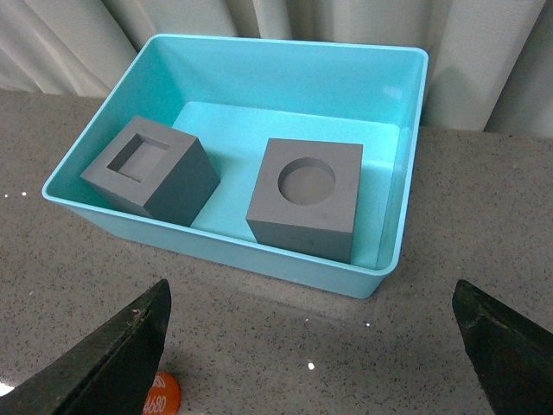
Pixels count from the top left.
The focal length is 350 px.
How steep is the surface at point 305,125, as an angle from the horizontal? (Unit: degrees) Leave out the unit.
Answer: 2
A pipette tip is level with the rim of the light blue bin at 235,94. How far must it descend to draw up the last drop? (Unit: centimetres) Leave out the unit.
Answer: 9.8
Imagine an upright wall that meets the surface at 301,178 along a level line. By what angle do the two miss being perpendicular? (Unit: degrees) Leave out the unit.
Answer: 3
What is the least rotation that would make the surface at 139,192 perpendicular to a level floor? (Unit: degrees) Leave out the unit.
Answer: 88
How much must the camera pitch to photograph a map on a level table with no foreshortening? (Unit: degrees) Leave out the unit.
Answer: 32
